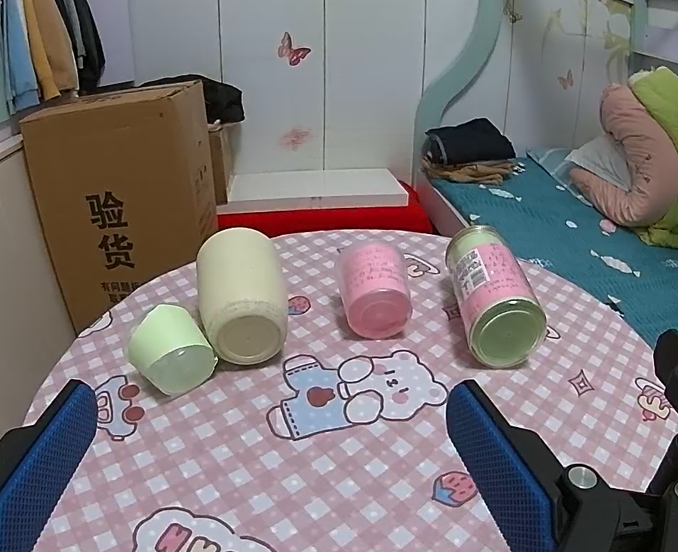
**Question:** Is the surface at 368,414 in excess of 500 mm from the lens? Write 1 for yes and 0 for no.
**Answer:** 0

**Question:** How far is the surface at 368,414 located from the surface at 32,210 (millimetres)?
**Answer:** 1083 mm.

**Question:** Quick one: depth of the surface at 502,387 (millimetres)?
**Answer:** 330 mm.

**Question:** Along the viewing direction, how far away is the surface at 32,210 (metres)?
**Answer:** 0.943 m.

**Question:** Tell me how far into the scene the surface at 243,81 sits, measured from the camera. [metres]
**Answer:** 1.533 m.

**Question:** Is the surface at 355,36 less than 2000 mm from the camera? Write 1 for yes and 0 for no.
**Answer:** 1

